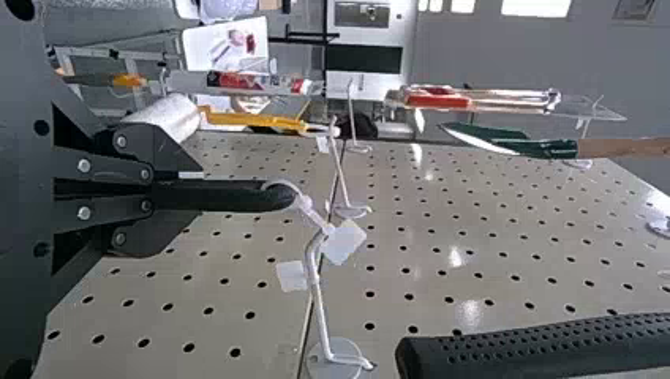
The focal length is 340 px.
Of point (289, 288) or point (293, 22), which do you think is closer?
point (289, 288)

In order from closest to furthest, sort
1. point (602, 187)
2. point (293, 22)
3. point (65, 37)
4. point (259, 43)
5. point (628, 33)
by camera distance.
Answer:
point (602, 187) < point (65, 37) < point (628, 33) < point (259, 43) < point (293, 22)

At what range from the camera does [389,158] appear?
47.9 centimetres

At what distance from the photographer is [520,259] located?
0.967ft

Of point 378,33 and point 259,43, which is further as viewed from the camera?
point 378,33

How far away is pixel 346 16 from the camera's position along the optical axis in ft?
16.838

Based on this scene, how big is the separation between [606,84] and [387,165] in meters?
2.016

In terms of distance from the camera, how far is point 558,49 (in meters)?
2.194

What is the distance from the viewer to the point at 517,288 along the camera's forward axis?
265 millimetres

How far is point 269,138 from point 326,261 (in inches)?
11.89

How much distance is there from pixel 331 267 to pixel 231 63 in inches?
70.09

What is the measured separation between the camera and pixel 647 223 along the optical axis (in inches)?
13.82

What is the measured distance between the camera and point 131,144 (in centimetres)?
12.0

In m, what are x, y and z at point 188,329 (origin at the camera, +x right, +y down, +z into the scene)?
(-0.099, 0.092, 0.223)

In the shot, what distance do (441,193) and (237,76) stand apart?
306 mm

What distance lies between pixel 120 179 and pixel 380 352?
0.573 ft

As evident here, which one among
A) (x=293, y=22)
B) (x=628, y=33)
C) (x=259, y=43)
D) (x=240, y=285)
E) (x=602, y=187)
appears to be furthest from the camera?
(x=293, y=22)

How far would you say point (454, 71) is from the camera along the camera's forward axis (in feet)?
11.913

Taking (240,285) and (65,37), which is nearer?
(240,285)

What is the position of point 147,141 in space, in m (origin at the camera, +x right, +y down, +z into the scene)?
(-0.072, -0.017, 0.128)

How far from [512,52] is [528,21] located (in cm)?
23.7

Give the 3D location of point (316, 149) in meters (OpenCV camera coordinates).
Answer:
(-0.035, -0.057, 0.504)

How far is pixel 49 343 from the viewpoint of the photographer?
0.688ft
